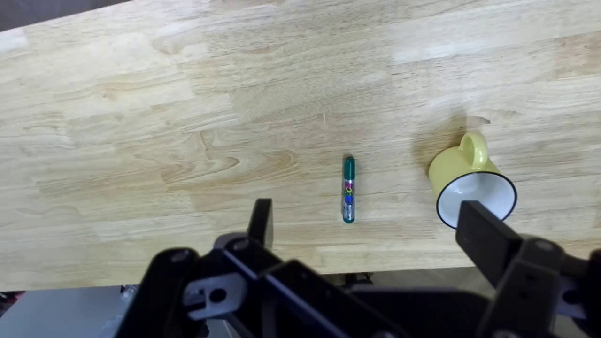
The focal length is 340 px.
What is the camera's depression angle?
59°.
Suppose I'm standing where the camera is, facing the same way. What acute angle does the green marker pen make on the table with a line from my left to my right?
86°.
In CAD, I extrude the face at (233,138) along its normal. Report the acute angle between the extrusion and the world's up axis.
0°.
